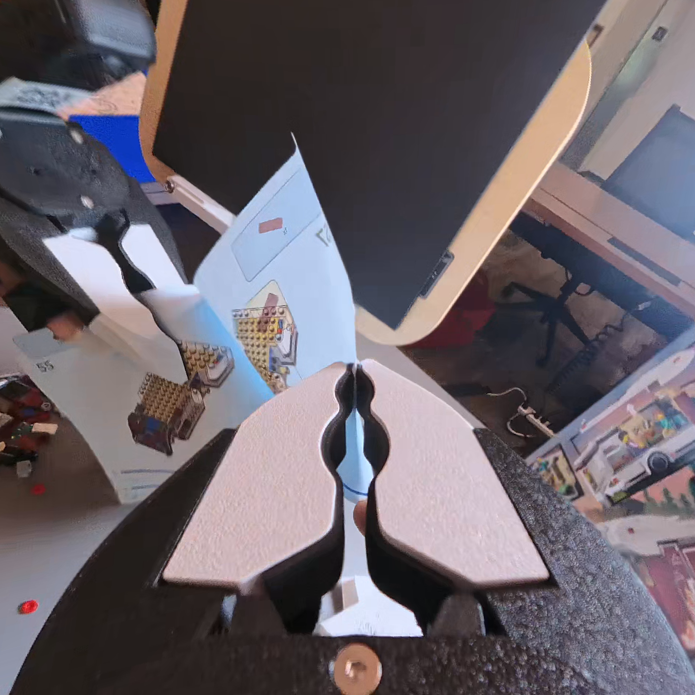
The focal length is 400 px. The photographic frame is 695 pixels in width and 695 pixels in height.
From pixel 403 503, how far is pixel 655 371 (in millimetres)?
326

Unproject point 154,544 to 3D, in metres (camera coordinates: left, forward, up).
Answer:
(0.033, 0.066, -0.035)

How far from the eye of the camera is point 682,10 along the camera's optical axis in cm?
452.0

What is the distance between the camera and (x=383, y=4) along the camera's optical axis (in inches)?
11.41

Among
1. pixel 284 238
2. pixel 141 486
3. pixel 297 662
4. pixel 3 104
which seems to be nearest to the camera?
pixel 297 662

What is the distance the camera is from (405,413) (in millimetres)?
99

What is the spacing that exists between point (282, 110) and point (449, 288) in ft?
0.619

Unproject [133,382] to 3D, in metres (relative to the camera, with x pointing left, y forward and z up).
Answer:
(0.129, 0.243, -0.024)

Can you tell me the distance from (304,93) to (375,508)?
0.333 m

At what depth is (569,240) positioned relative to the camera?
1.466 meters

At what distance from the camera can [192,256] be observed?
22.77 inches

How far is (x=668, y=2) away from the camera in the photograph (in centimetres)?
417.7

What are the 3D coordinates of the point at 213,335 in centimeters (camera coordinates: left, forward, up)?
(7.6, 23.3, 0.4)

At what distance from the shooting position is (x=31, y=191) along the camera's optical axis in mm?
201

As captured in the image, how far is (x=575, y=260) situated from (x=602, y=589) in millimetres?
1692

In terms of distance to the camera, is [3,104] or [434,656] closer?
[434,656]

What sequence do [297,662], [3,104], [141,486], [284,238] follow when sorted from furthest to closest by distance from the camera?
[141,486] > [3,104] > [284,238] > [297,662]

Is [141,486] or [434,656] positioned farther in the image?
[141,486]

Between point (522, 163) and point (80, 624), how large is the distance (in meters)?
0.310

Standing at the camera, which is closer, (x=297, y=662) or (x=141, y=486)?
(x=297, y=662)

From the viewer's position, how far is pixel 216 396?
9.17 inches

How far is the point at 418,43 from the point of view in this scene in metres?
0.286

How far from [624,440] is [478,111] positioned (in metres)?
0.272
